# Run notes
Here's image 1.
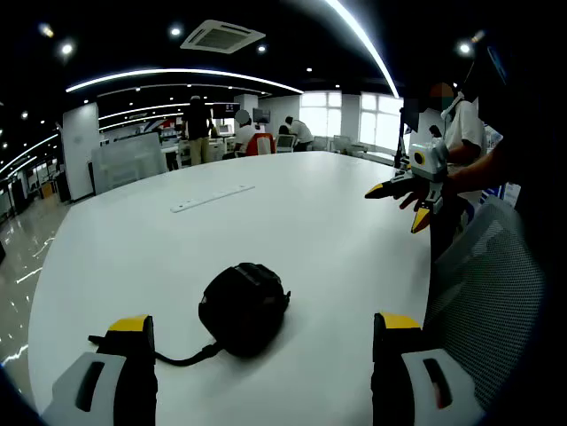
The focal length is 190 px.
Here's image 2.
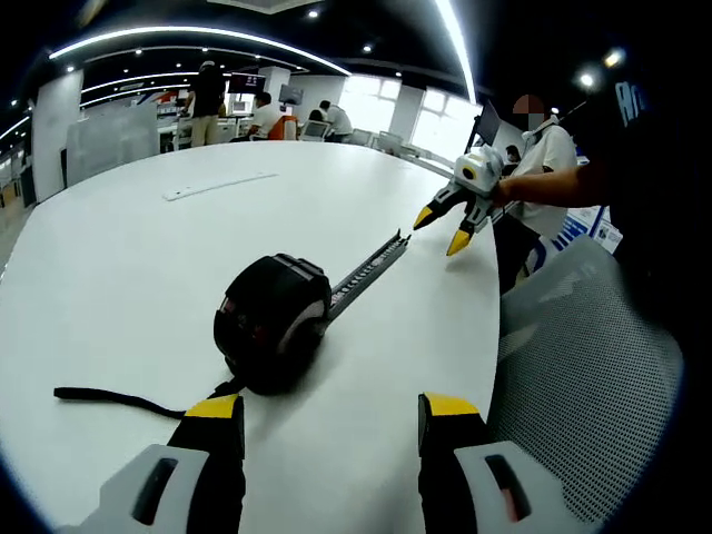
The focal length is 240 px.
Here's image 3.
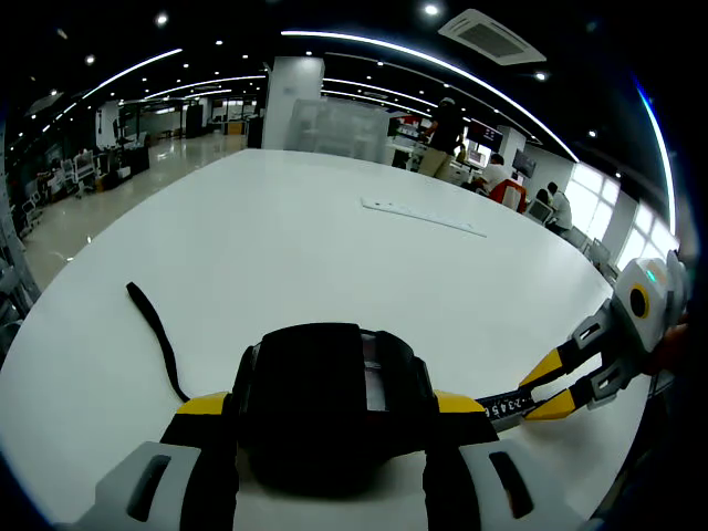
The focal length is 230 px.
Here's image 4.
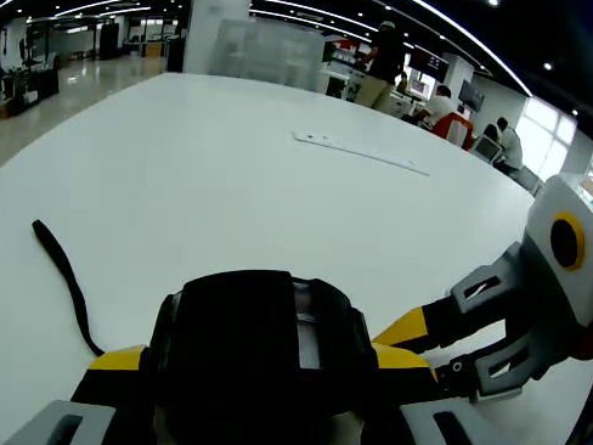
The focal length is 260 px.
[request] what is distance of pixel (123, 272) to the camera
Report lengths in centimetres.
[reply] 15cm
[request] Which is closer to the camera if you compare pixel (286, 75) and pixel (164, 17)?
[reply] Pixel (286, 75)
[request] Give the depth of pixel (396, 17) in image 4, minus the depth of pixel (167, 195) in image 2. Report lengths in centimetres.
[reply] 364cm
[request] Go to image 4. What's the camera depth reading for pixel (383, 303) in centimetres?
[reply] 19cm
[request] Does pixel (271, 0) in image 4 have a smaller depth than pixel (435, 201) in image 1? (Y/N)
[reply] N
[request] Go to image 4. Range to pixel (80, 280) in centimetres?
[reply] 14cm
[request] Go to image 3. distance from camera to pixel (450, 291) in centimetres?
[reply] 27cm
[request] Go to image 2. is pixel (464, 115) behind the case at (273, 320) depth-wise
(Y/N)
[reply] Y
